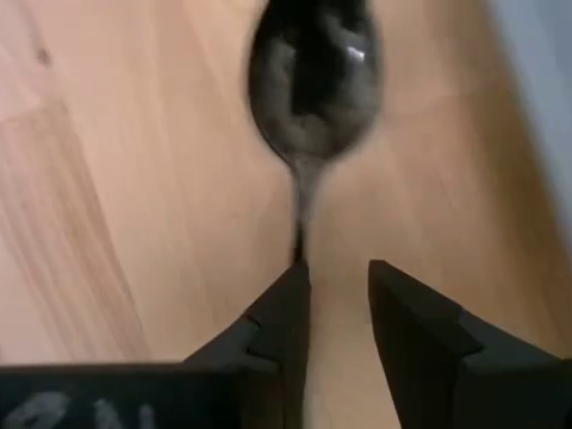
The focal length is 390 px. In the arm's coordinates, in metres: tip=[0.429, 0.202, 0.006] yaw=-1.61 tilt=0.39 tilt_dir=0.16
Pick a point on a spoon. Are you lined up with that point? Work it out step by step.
Spoon: at (314, 82)
Going straight down, the gripper lands at: (342, 276)
Error right in the image ~ -0.008 m
Error up in the image ~ 0.055 m
Image right, in the arm's axes = (cos(yaw), sin(yaw)) = (cos(-1.61), sin(-1.61)) = (-0.039, -0.999)
Image up, in the arm's axes = (-sin(yaw), cos(yaw)) = (0.999, -0.039)
Move = error right * image right + error up * image up = -0.008 * (-0.039, -0.999) + 0.055 * (0.999, -0.039) = (0.055, 0.006) m
Goal = tip + move = (0.429, 0.202) + (0.055, 0.006) = (0.484, 0.208) m
Distance to move = sqrt(0.055**2 + 0.006**2) = 0.055 m
Lined up (within 0.02 m)? 0.055 >= 0.02, so no
